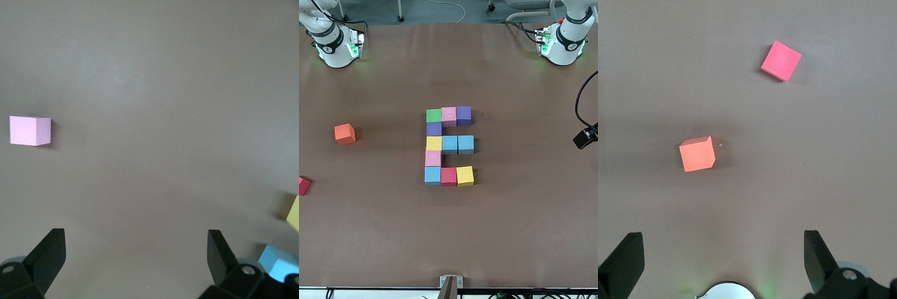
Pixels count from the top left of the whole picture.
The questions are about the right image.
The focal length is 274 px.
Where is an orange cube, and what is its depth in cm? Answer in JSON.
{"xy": [698, 153], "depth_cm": 59.0}
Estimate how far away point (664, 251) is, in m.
0.708
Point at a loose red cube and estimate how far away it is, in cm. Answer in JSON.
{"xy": [782, 61], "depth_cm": 54.9}
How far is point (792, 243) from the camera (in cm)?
69.0
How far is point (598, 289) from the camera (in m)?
0.099
